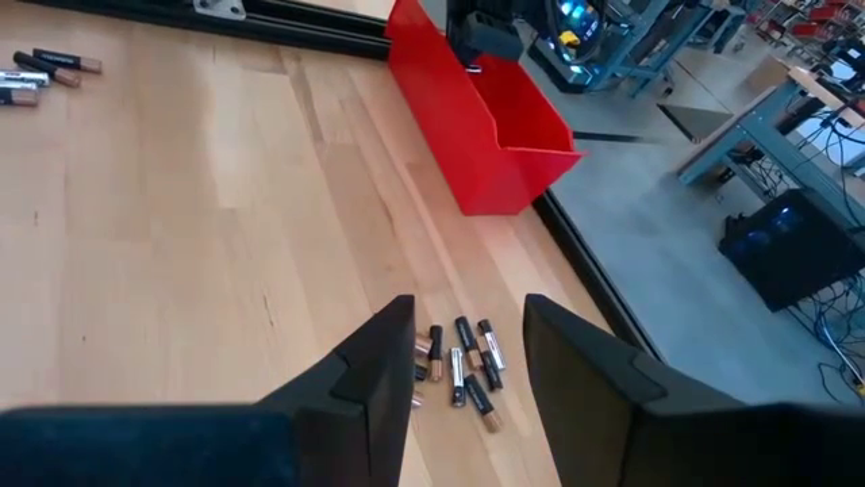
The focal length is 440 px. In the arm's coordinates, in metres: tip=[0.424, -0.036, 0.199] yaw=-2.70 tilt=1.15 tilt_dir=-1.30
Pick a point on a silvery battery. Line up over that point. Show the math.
Silvery battery: at (25, 75)
Where the gripper would land: below the image
Gap right in the image ≈ -0.279 m
Gap up in the image ≈ 0.255 m
Image right, in the arm's axes = (cos(yaw), sin(yaw)) = (cos(-2.70), sin(-2.70)) = (-0.904, -0.427)
Image up, in the arm's axes = (-sin(yaw), cos(yaw)) = (0.427, -0.904)
Move = gap right · image right + gap up · image up = -0.279 · (-0.904, -0.427) + 0.255 · (0.427, -0.904) = (0.361, -0.111) m
Target = tip + move = (0.424, -0.036) + (0.361, -0.111) = (0.785, -0.147) m
Length of the move = √(0.361² + (-0.111)²) = 0.378 m
Lined up before moving (within 0.02 m)? 0.378 ≥ 0.02, so no
